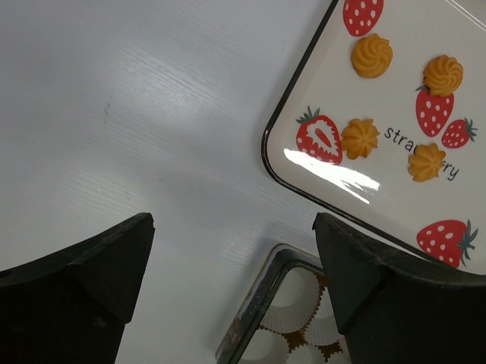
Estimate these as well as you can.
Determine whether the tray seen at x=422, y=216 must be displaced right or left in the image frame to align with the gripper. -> left
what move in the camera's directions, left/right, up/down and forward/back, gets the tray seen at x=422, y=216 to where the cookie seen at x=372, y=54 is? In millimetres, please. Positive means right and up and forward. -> (-84, 166, -58)
